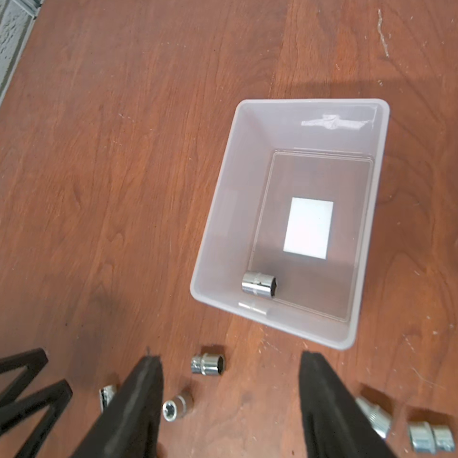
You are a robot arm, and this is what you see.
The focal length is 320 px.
Is the box located at (236, 208) to the right of the white square or to the left of it, in the image?
left
Does a forward translation of 10 inches carry the gripper's fingertips past the point level with the box located at (236, 208)?
yep
If the camera-carrying gripper advances 20 inches, do the fingertips travel past the point even with the white square?
yep
